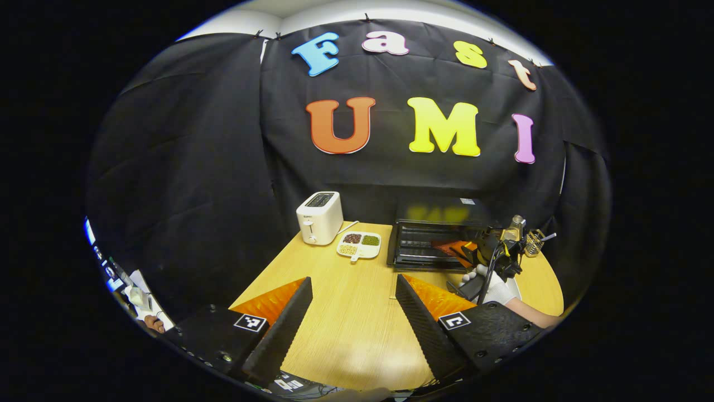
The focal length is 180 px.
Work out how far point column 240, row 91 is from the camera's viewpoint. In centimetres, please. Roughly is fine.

49

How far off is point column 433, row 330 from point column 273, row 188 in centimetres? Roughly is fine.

90

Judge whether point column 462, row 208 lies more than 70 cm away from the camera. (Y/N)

N.

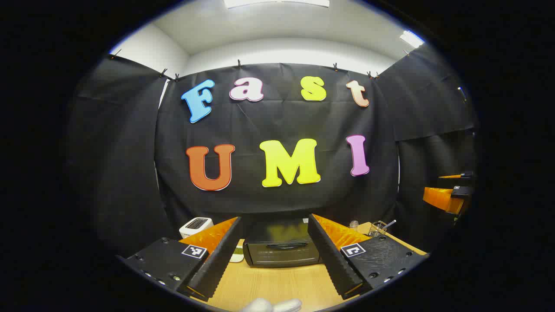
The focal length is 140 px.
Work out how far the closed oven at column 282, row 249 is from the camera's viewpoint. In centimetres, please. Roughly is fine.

36

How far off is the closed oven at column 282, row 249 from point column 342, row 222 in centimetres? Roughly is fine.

54

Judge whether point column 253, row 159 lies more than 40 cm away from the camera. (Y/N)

Y.

